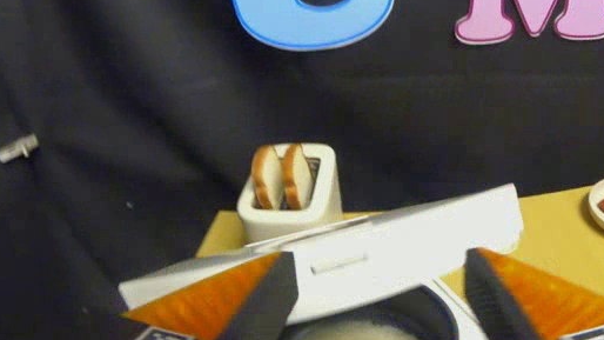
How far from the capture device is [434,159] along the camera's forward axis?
0.690 m

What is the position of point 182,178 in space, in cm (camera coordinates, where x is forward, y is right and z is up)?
(76.6, -25.0, -2.9)

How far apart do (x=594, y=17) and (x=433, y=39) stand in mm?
317

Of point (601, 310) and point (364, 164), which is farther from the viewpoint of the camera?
point (364, 164)

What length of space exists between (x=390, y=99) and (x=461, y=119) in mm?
141

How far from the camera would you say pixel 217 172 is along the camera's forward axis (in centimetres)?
75.1

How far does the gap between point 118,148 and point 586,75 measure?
3.078 ft

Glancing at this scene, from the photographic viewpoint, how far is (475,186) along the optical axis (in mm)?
706

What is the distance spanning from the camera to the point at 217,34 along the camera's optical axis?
0.596m

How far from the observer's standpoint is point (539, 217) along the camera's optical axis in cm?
58.9

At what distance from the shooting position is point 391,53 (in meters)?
0.588

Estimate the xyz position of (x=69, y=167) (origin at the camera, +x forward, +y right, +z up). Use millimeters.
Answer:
(730, -522, -29)

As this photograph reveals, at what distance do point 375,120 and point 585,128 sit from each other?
16.78 inches

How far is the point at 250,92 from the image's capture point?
2.147 feet

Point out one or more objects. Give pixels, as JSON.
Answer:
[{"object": "toaster", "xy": [292, 227]}]

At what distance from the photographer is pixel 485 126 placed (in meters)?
0.633

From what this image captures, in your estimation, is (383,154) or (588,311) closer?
(588,311)

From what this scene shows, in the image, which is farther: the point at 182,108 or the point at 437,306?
the point at 182,108
